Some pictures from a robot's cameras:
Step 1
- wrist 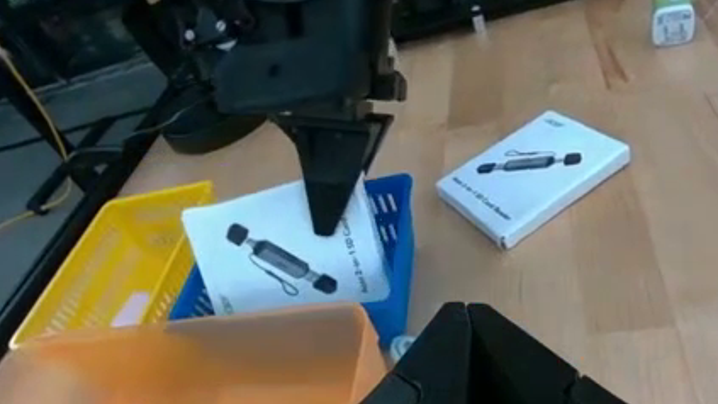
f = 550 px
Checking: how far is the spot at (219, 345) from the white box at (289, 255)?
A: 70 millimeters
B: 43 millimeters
A

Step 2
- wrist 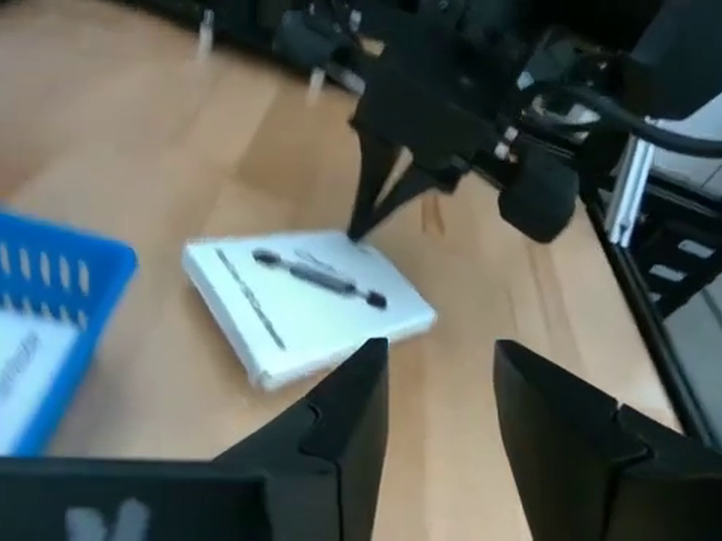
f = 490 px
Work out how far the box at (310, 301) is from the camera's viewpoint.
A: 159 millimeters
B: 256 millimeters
B

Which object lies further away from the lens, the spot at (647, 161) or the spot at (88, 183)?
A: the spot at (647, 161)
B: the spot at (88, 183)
A

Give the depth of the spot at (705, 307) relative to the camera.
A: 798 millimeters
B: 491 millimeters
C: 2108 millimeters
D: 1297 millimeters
C

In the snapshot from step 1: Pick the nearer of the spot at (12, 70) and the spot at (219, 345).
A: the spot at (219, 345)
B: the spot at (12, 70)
A

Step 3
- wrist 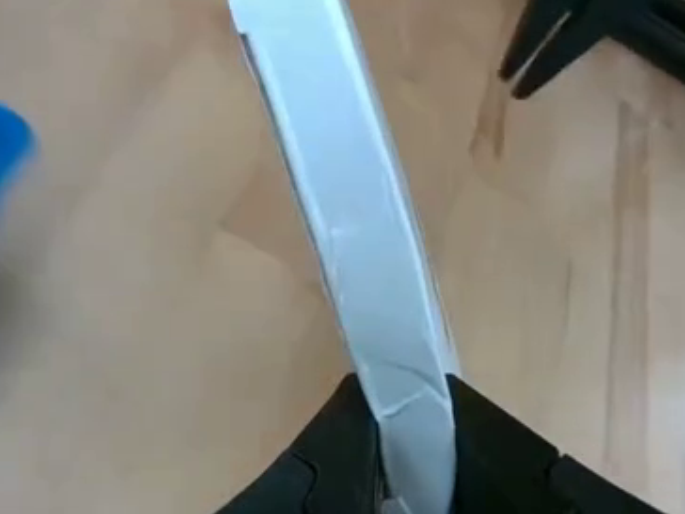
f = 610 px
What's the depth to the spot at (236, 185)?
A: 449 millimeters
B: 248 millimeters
B

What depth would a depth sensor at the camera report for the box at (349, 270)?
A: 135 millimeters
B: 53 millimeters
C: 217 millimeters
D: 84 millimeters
D

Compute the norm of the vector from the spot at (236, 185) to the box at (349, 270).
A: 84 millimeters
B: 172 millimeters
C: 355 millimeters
B

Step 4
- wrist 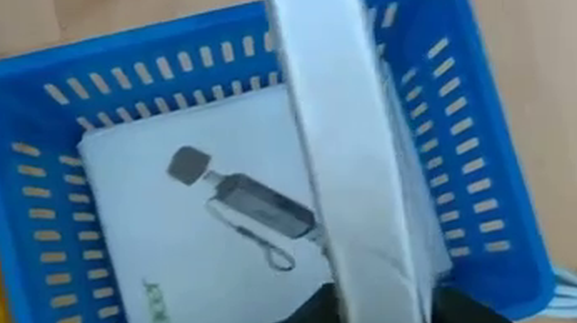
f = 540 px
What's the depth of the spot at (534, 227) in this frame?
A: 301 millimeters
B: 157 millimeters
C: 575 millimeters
B

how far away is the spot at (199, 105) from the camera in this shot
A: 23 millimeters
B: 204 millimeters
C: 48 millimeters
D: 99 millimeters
B

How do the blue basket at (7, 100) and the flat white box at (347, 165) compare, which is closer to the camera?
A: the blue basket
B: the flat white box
B

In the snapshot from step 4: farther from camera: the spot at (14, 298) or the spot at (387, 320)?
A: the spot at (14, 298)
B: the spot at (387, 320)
A

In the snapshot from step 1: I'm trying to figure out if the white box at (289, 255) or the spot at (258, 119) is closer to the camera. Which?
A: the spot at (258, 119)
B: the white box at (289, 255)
B

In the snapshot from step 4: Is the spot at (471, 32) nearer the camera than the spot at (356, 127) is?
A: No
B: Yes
A

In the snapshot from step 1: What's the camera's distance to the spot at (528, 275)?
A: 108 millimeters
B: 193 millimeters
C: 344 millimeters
C

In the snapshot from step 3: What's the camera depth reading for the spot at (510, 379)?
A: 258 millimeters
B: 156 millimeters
A

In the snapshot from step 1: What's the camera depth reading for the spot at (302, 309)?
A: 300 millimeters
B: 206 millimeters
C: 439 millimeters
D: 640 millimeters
A

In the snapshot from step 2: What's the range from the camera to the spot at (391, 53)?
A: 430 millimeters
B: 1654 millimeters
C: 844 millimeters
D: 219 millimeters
D

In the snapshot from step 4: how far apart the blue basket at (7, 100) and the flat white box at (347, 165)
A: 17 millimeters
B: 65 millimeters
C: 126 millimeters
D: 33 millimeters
C

